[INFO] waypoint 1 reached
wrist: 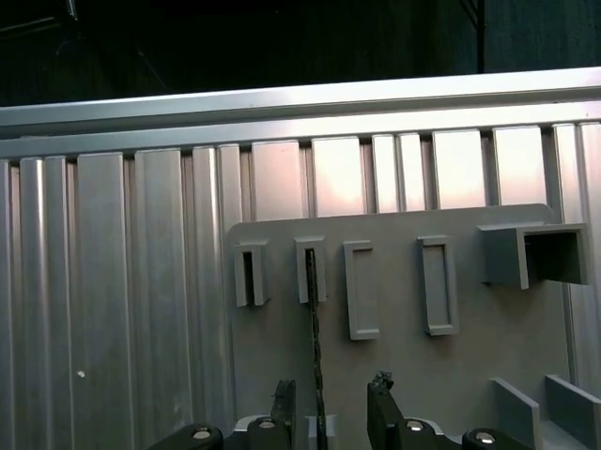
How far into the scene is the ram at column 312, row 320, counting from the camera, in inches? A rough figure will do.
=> approximately 9 inches
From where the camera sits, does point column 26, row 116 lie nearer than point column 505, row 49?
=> yes
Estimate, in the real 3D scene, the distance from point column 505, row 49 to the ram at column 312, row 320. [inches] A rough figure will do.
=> approximately 46 inches
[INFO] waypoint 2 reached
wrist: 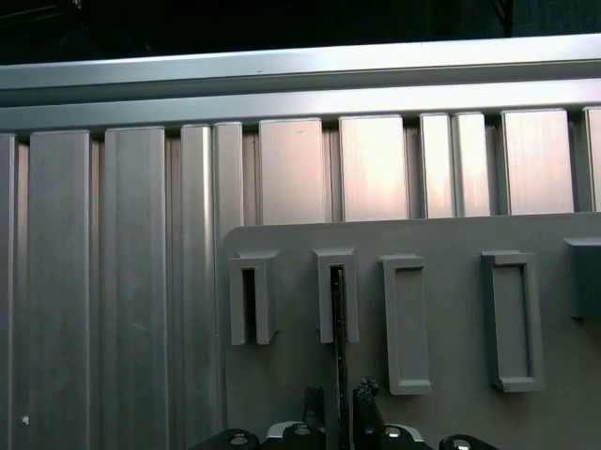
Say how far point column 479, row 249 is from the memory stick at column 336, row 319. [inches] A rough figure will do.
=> approximately 3 inches
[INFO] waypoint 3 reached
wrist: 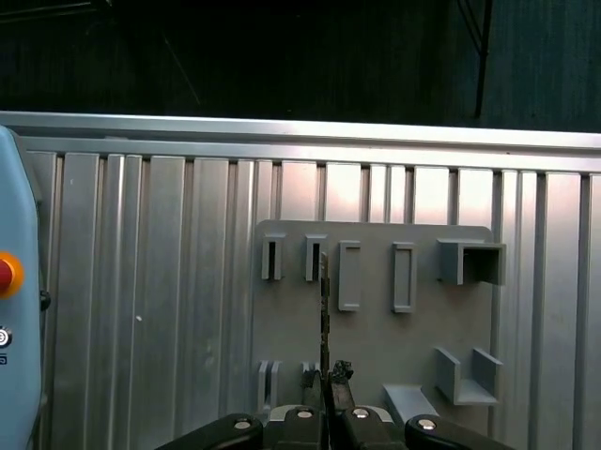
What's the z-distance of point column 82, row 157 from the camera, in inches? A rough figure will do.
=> approximately 13 inches
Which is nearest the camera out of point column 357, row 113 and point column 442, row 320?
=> point column 442, row 320
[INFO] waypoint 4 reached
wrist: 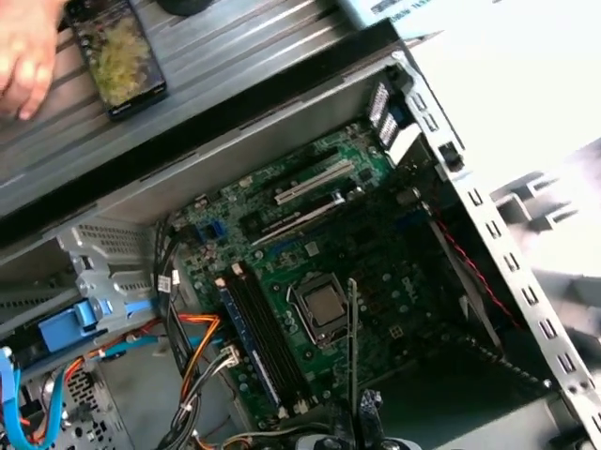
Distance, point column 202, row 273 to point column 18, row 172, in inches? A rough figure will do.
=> approximately 7 inches
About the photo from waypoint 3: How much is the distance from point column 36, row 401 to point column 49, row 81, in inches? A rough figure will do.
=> approximately 48 inches
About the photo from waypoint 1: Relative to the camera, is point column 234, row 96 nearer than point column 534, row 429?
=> no
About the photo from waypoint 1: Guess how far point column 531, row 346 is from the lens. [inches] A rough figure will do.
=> approximately 9 inches
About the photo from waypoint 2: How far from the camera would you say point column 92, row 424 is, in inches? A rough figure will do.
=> approximately 7 inches
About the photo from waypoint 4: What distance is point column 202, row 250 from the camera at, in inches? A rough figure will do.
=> approximately 13 inches
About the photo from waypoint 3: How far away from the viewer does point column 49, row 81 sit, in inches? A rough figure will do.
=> approximately 46 inches
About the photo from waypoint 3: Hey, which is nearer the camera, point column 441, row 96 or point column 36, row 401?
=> point column 36, row 401
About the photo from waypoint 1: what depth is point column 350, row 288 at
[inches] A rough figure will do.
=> approximately 9 inches
